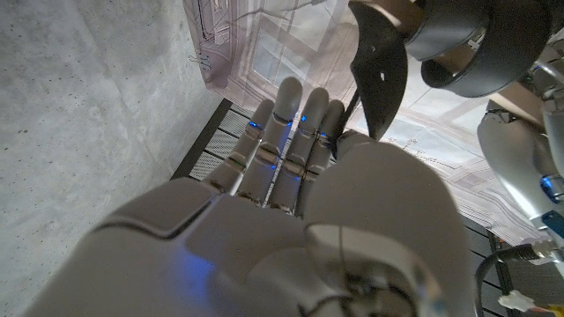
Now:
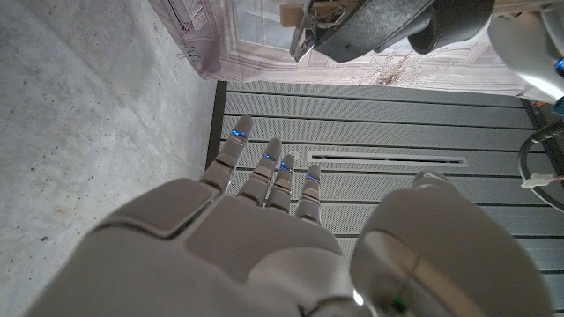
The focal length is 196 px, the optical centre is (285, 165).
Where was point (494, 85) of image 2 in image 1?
[468, 210]
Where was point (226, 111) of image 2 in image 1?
[221, 126]
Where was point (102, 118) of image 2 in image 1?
[75, 77]
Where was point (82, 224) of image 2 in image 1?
out of view
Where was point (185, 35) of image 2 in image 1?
[204, 43]
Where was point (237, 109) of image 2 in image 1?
[233, 128]
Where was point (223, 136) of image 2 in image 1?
[209, 146]
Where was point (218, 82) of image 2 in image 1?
[224, 99]
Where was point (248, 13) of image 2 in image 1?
[268, 51]
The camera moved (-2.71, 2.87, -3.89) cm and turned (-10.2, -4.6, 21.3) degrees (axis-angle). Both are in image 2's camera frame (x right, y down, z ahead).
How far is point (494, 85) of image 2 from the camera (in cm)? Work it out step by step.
In image 1: (468, 210)
Lens distortion: small, but non-square pixels can throw off triangulation
Depth by eye: about 74.4 cm
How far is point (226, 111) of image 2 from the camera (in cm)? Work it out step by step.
In image 1: (221, 126)
Lens distortion: small
Corrected for the turn = (221, 126) rotated by (10.2, 4.6, -21.3) degrees = (219, 114)
Shift in x = 219 - 226 = -7 px, too small to triangulate
Depth by eye: about 150.3 cm
